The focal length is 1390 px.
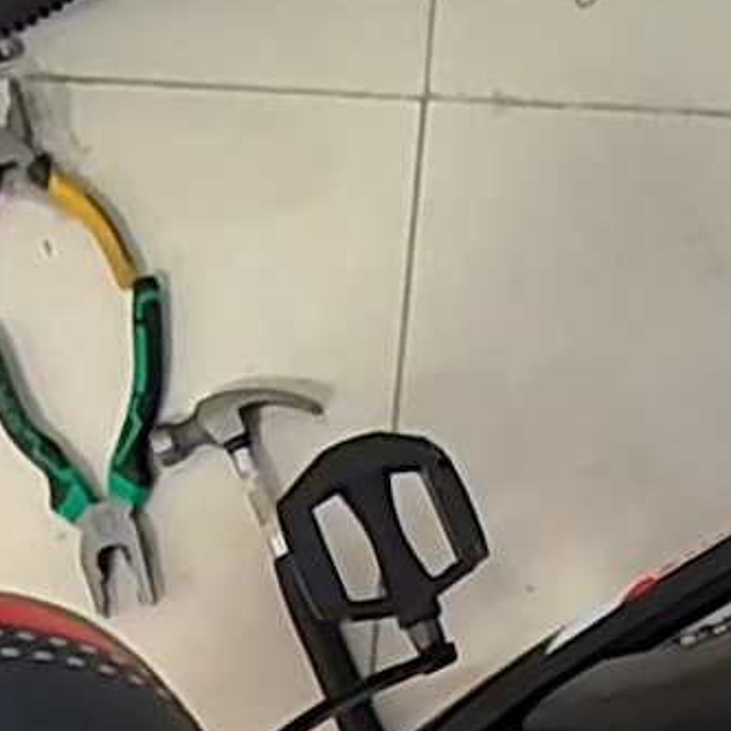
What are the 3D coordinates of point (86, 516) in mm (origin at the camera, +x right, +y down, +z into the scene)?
(-156, 86, 798)

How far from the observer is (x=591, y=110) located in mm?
824

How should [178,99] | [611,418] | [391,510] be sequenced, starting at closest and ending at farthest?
[391,510], [611,418], [178,99]

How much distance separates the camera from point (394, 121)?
840mm

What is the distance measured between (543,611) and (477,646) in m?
0.044

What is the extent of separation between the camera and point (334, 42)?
85.8cm

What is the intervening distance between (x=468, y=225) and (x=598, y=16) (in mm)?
151

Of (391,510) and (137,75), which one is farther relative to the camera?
(137,75)

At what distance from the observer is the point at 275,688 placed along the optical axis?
30.12 inches

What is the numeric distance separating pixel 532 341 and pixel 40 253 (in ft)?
0.966

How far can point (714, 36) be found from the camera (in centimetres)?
81.2

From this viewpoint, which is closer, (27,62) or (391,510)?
(391,510)

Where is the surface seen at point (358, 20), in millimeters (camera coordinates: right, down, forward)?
(-3, -210, 857)

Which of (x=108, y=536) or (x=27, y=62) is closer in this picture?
(x=108, y=536)

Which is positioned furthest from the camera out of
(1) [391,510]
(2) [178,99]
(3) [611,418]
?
(2) [178,99]

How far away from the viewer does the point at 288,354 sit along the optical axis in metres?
0.821

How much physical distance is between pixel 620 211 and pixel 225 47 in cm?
26.3

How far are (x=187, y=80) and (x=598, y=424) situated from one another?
1.076ft

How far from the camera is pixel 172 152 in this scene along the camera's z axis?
856 mm

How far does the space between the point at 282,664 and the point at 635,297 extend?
290 mm

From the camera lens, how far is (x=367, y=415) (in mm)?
802

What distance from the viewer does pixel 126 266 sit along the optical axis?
0.837m

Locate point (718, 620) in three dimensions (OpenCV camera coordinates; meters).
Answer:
(0.128, 0.093, 0.491)
